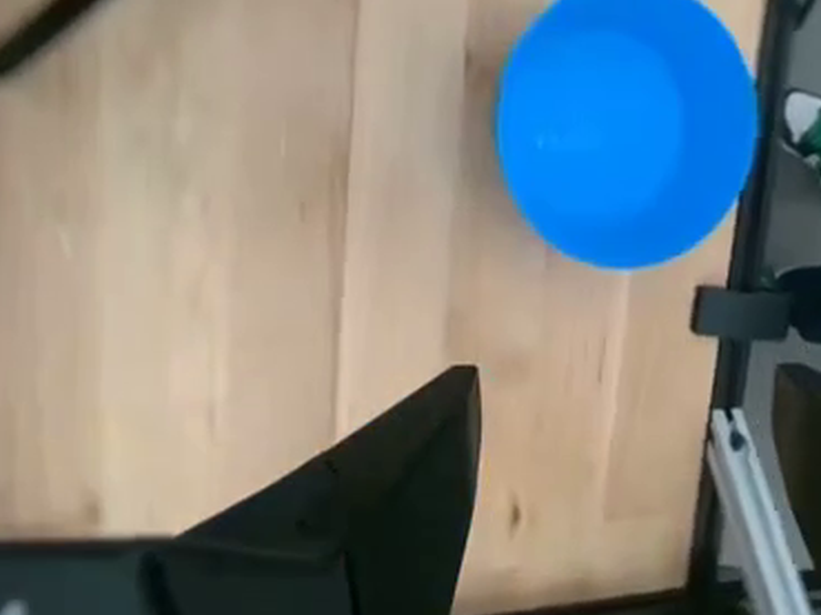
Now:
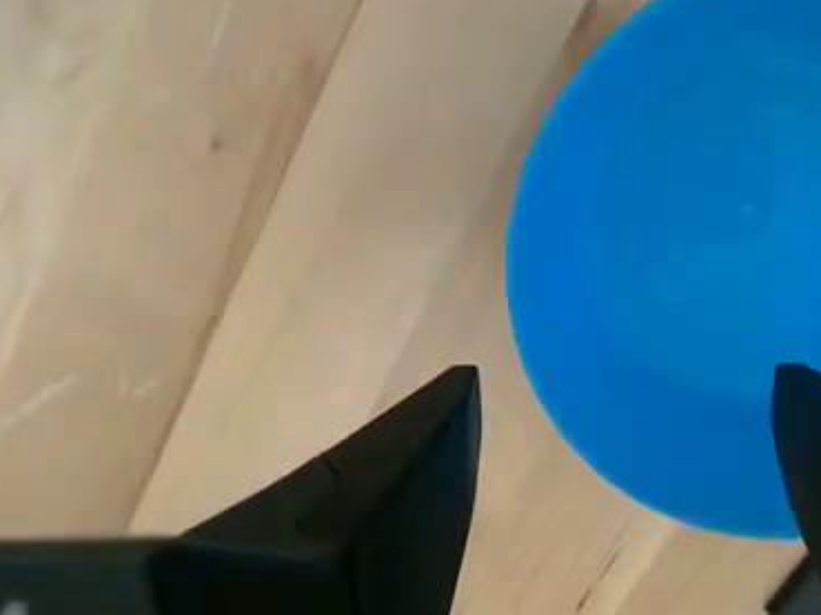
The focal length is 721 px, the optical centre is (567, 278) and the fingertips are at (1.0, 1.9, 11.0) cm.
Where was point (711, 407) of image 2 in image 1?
[624, 220]
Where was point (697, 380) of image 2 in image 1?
[609, 215]
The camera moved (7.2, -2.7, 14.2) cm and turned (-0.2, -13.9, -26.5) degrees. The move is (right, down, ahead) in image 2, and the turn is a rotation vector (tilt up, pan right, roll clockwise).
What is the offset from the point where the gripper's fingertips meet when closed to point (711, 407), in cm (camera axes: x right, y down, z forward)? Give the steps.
Same point in image 1: (624, 220)
Lens distortion: small
With the camera's turn undone = (624, 220) rotated by (0.2, 13.9, 26.5) degrees = (823, 289)
Parallax in y = 289 - 407 = -118 px
Pixels from centre = 289 - 278 = 11 px
Depth = (focal length * move down - pixels from centre * move ahead) / parallax = (721 * (-2.7) - 11 * 14.2) / (-118) = (-1946.7 - 156.2) / (-118) = -2102.9 / (-118) = 17.8 cm
Right of the camera = (x - centre x) * depth / focal length = (711 - 567) * 17.8 / 721 = 3.6 cm
Down from the camera = (y - centre y) * depth / focal length = (407 - 278) * 17.8 / 721 = 3.2 cm
From the fingertips = (right, down, depth) - fingertips = (3.6, 3.2, 17.8) - (1.0, 1.9, 11.0) = (2.6, 1.3, 6.8) cm
Between the fingers? no
